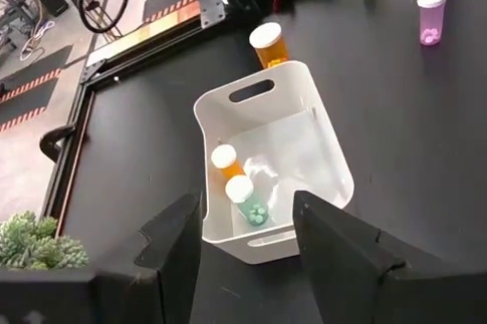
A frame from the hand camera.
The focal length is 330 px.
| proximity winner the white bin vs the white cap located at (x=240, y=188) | the white cap |
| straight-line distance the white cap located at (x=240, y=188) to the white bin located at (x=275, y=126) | 136 mm |
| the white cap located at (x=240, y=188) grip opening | 26 mm |
